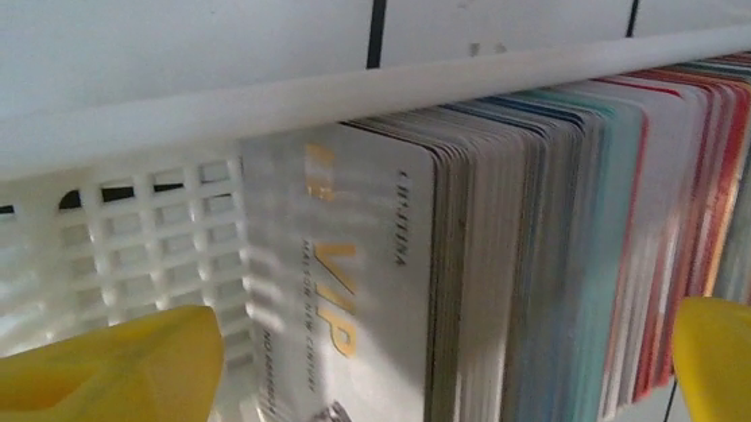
Measured against the claw, the credit cards near (566, 250) lie right.
The tool-frame vertical offset from the gripper line to the credit cards near (566, 250) comes out to 0.004 m up.
In this image, the depth of the credit cards near (566, 250) is roughly 0.106 m.
